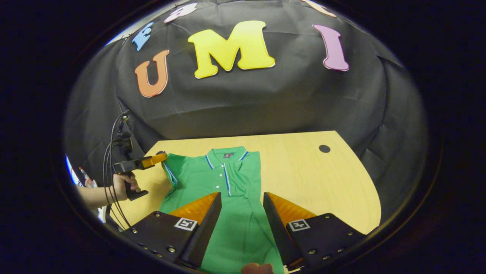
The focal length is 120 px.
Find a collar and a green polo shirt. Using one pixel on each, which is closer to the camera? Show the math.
Collar: at (238, 150), depth ≈ 51.2 cm
Green polo shirt: at (223, 171), depth ≈ 41.9 cm
Depths: 41.9 < 51.2
Closer to the camera: green polo shirt
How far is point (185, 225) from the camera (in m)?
0.060
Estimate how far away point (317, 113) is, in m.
0.506
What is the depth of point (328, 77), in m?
0.367
